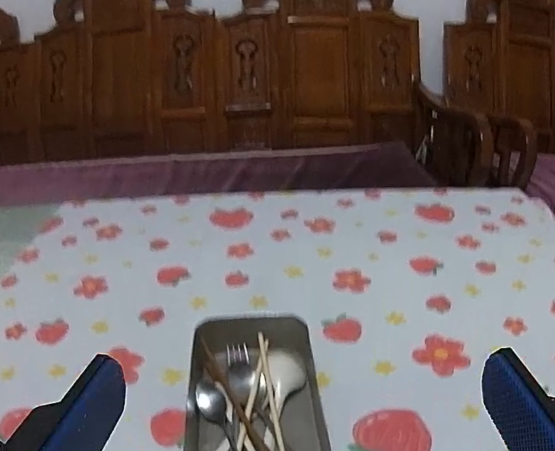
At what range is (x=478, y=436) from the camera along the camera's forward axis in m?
0.379

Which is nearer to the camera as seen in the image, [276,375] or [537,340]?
[276,375]

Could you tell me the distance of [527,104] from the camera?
4.771 ft

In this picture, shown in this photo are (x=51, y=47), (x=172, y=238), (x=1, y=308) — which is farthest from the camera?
(x=51, y=47)

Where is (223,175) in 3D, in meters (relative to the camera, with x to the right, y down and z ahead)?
(-0.161, -0.146, 1.303)

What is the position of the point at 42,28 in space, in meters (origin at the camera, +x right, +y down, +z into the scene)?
(-0.906, -0.747, 1.414)

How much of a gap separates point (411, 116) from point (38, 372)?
137.6cm

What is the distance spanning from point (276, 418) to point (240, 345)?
0.120 meters

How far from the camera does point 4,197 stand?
1222 mm

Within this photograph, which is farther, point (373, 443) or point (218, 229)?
point (218, 229)

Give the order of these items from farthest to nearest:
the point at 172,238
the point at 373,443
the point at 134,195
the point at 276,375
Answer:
1. the point at 134,195
2. the point at 172,238
3. the point at 276,375
4. the point at 373,443

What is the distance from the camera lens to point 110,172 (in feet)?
4.489

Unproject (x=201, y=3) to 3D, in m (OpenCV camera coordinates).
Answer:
(-0.275, -0.775, 1.409)

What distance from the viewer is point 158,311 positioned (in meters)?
0.580

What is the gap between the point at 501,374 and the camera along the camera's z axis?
0.097m

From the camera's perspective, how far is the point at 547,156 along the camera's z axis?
1431 mm

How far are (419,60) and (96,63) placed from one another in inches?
45.11

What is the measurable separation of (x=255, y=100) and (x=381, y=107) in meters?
0.434

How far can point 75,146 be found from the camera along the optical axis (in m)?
1.494

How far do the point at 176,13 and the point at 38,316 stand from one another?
1.196 metres

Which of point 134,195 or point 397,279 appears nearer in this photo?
point 397,279

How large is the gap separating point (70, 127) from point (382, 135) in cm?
112.2

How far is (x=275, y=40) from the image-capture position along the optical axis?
142.2 centimetres
